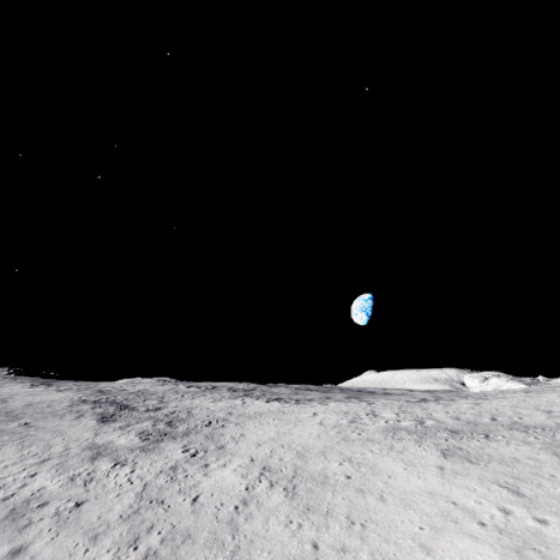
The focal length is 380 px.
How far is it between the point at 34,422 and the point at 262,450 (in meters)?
22.0

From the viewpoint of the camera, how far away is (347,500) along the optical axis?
1281 centimetres

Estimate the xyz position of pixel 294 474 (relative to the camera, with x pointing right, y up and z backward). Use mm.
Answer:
(579, -8389, -15869)

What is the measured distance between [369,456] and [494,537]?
7.74m

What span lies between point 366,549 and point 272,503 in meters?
4.29

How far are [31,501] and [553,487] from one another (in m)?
18.8

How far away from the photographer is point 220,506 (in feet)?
43.6

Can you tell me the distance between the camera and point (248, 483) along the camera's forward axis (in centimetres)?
1519

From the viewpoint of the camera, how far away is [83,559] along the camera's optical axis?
10.5 meters

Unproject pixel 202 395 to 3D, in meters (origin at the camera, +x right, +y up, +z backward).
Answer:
(-11.55, -17.29, -54.80)

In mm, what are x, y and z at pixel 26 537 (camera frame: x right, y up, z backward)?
(-8380, -8596, -11784)

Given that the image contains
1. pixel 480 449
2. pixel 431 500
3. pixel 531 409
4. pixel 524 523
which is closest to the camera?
pixel 524 523

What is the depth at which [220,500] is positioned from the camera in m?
13.8

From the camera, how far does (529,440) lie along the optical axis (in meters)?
16.3

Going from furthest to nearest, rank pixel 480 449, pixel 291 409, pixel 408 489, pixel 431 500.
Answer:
pixel 291 409
pixel 480 449
pixel 408 489
pixel 431 500

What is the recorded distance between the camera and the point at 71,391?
195 ft

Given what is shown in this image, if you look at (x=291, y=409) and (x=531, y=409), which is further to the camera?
(x=291, y=409)

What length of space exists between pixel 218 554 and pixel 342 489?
5299mm

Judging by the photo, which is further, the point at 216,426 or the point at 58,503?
the point at 216,426

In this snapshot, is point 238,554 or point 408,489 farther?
point 408,489

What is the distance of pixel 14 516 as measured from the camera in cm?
1333

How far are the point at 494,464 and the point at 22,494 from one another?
62.7 ft

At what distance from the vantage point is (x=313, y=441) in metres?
20.8
